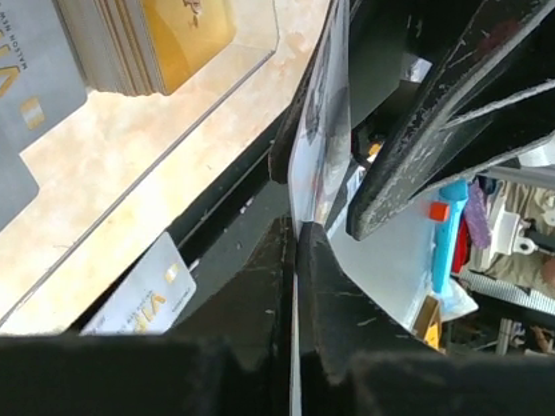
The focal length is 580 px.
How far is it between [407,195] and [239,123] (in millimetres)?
221

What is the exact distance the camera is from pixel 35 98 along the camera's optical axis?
0.22 m

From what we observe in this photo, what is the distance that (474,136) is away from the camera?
0.17 m

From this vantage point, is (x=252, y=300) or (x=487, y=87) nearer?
(x=252, y=300)

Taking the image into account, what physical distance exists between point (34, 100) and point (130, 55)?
4.0cm

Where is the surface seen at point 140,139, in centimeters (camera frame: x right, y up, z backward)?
(-6.8, 3.5, -28.8)

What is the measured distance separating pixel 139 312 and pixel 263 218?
5.13 inches

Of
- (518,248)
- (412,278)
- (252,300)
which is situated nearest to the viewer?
(252,300)

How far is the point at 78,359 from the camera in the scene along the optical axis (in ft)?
0.11

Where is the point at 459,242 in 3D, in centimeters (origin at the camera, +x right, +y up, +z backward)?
(33.5, -6.1, -106.0)

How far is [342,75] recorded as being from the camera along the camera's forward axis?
153 mm

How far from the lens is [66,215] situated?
258 millimetres

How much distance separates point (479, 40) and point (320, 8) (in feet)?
1.03

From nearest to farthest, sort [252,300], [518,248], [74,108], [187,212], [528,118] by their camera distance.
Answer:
[252,300] → [528,118] → [74,108] → [187,212] → [518,248]

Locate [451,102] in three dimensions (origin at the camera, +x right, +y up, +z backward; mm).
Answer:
(43, 26, -139)

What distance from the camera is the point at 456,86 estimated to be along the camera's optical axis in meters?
0.14

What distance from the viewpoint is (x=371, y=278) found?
71.4 centimetres

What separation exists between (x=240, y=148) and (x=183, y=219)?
2.56 inches

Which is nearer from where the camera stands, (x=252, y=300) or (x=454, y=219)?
(x=252, y=300)

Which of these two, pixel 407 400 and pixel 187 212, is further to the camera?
pixel 187 212

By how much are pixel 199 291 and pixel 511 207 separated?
1261 millimetres

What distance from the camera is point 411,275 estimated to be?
91.0cm

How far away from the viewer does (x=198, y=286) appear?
1.208 feet
